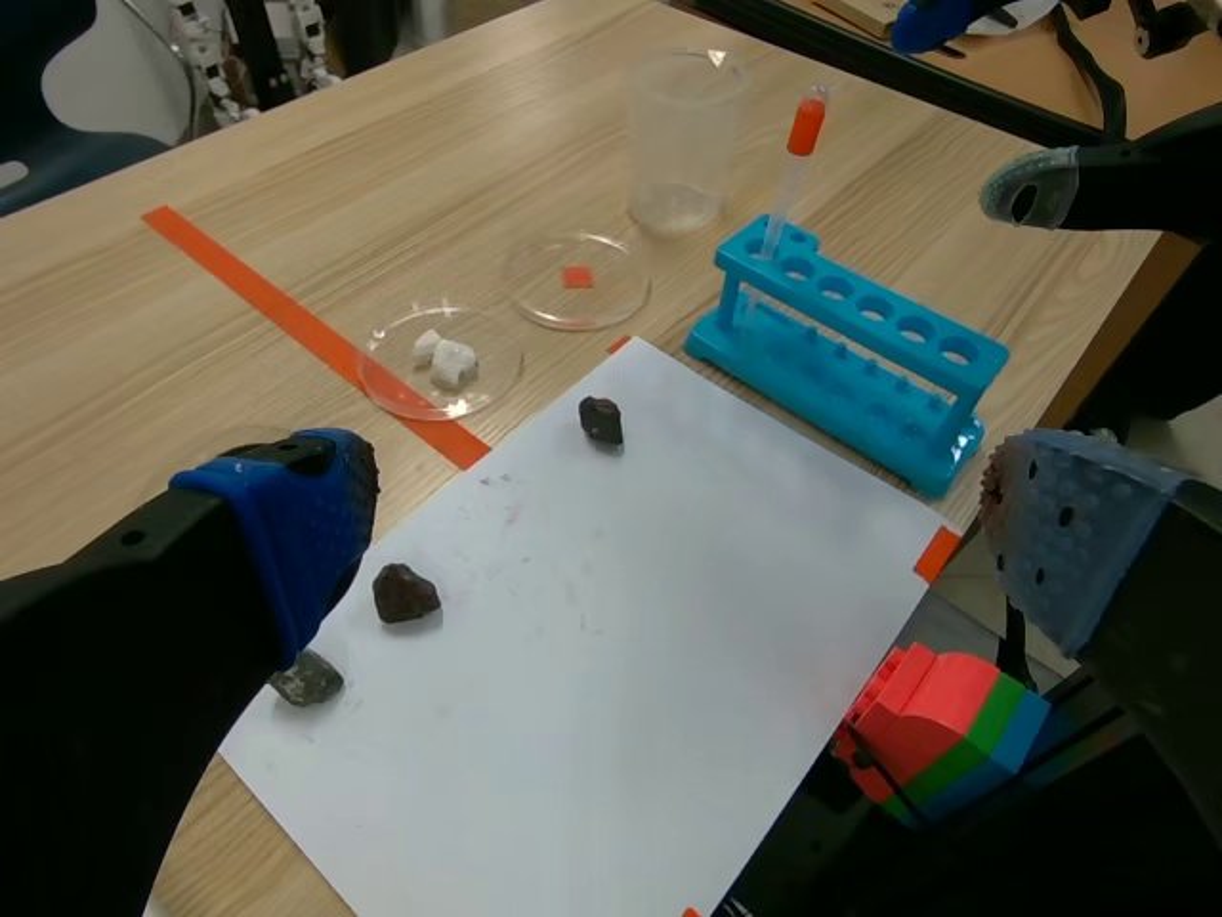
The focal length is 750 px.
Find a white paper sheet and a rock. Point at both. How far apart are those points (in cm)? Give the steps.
White paper sheet: at (583, 744), depth ~ 29.9 cm
Rock: at (405, 597), depth ~ 31.9 cm
Gap across the image ~ 9.4 cm
Depth gap = 31.9 - 29.9 = 2.0 cm
Total distance = sqrt(gap across the image**2 + depth gap**2) = sqrt(9.4**2 + 2.0**2) = 9.6 cm
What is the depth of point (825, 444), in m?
0.404
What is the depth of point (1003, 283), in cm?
50.0
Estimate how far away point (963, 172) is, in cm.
58.6
